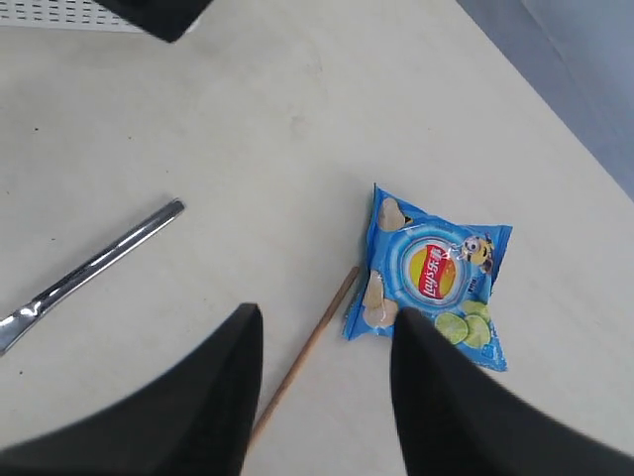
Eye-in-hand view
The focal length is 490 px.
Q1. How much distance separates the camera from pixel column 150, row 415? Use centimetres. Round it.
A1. About 7 centimetres from the camera.

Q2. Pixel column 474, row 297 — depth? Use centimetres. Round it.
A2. Close to 39 centimetres.

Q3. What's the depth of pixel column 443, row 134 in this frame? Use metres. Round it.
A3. The camera is 0.48 metres from pixel column 443, row 134.

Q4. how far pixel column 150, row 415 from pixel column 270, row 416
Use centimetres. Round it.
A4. That's roughly 29 centimetres.

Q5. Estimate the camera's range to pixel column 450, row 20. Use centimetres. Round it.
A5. Maybe 53 centimetres.

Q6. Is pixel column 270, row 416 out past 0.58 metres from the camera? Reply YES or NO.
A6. NO

